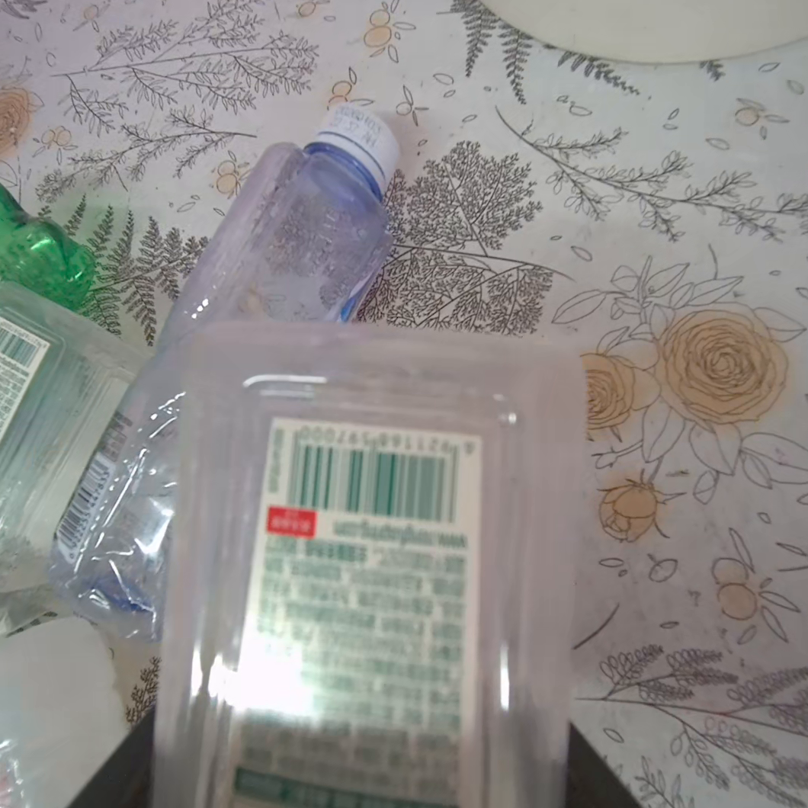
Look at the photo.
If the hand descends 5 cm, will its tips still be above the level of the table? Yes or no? Yes
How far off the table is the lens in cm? 18.9
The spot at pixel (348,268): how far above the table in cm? 2.8
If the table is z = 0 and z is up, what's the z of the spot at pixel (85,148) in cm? 0.0
